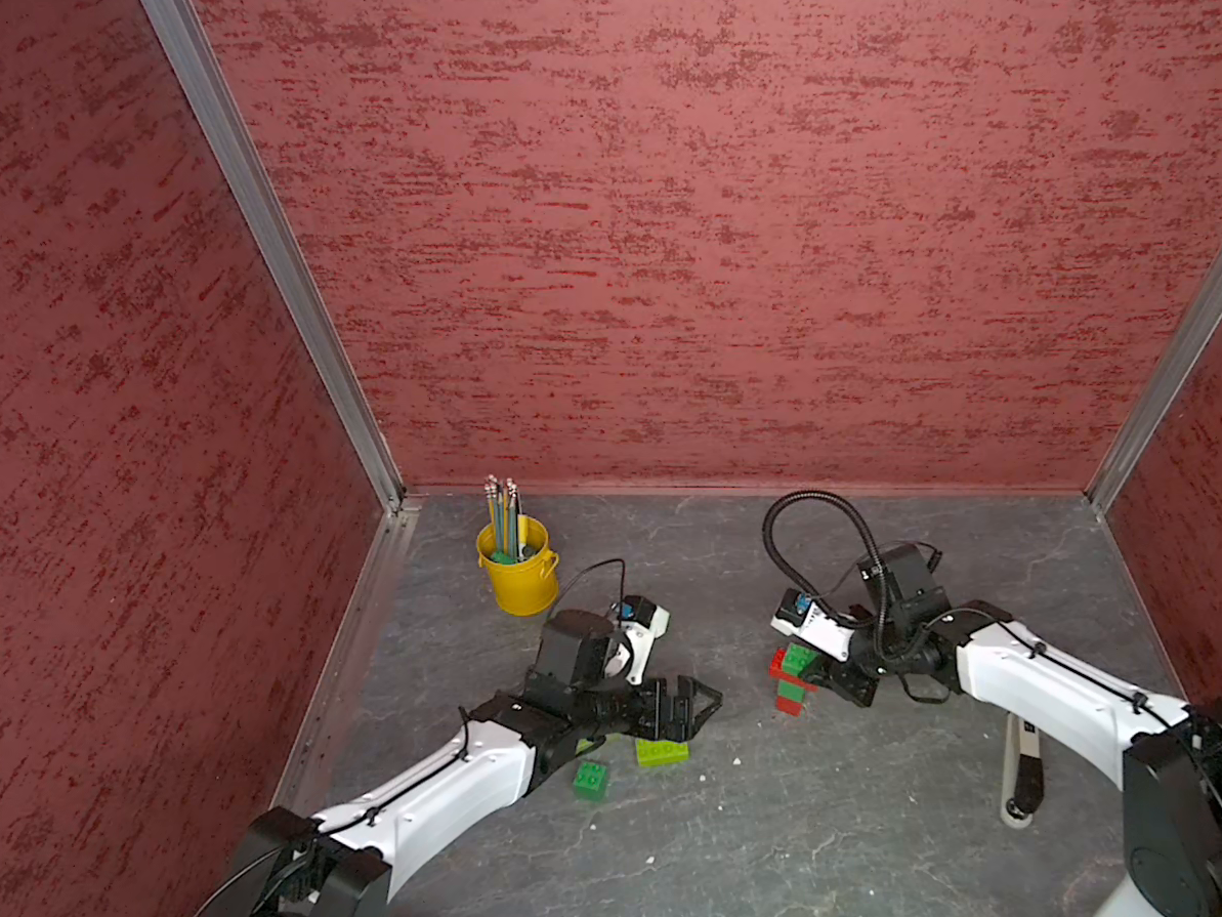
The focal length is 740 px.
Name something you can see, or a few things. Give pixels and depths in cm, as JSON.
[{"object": "pencils in cup", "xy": [505, 517], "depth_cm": 100.8}]
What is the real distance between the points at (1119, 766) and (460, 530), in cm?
97.3
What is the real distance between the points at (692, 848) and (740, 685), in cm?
22.7
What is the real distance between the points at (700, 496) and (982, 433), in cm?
46.2
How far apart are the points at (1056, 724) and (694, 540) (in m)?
0.70
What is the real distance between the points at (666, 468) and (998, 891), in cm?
77.2
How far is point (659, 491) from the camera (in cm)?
126.4
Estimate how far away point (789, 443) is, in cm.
117.9
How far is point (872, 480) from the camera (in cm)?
124.7
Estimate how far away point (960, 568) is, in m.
1.14
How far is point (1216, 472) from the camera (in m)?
1.00
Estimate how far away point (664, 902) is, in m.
0.83
